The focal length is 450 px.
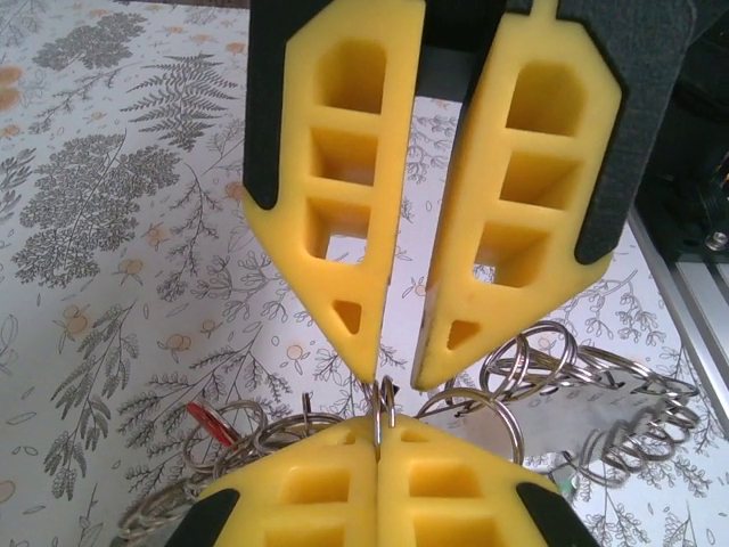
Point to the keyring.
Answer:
(377, 401)

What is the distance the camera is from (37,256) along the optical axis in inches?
11.32

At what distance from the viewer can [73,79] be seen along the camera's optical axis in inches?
16.27

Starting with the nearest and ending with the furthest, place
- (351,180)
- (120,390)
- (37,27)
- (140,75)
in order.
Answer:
1. (351,180)
2. (120,390)
3. (140,75)
4. (37,27)

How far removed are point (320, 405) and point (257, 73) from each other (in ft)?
0.652

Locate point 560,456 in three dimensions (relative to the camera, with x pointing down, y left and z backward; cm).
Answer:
(9.4, -9.9, -22.7)

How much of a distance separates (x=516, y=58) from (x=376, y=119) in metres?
0.022

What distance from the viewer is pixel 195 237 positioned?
305mm

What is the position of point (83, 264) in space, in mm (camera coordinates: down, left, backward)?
(-6, 185, -286)

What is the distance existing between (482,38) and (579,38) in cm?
3.8

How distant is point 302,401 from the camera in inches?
9.19

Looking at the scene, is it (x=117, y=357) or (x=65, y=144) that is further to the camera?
(x=65, y=144)

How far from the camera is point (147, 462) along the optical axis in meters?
0.217

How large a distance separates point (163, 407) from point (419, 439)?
0.197 meters

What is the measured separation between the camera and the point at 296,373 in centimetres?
24.9

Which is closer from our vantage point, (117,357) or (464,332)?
(464,332)

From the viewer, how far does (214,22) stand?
497 mm

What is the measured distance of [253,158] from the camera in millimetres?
71
